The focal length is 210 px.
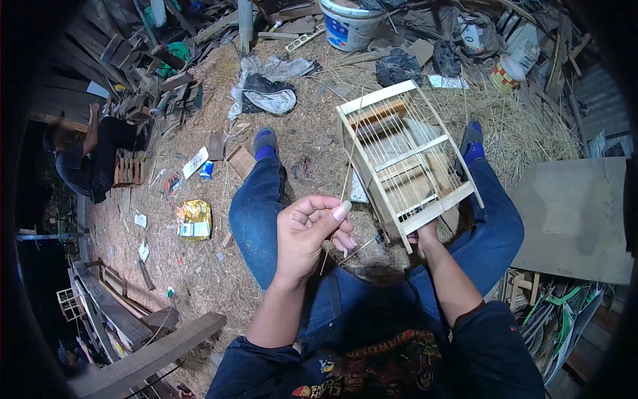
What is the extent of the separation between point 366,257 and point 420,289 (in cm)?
37.4

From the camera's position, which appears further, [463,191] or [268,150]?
[268,150]

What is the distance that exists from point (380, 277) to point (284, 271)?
43.4 cm

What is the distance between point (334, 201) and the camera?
259 millimetres

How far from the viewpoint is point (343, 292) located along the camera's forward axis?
473 mm

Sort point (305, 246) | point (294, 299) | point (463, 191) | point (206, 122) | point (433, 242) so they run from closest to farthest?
point (305, 246)
point (294, 299)
point (463, 191)
point (433, 242)
point (206, 122)

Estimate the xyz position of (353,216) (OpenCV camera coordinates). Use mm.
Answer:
(109, 46, 833)

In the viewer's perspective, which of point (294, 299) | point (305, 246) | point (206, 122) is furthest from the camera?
point (206, 122)

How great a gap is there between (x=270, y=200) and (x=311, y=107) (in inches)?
23.15

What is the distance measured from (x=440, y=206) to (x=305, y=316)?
40.4cm

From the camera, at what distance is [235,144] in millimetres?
922

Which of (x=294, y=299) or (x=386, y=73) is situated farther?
(x=386, y=73)

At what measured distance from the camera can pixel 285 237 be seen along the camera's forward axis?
0.844 feet

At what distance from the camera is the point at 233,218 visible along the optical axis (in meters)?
0.429

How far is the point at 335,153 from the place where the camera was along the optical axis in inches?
34.09

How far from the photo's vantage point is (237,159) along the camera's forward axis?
36.17 inches

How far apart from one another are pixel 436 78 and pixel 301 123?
72.4cm

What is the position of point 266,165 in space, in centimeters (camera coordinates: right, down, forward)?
(-22.0, -14.6, 71.5)

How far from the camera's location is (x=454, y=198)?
0.381 m

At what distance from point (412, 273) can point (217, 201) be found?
95.5 centimetres

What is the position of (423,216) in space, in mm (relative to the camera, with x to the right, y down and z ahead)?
(198, 24, 389)

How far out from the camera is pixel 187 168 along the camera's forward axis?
3.235 ft

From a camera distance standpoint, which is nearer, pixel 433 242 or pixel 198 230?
pixel 433 242
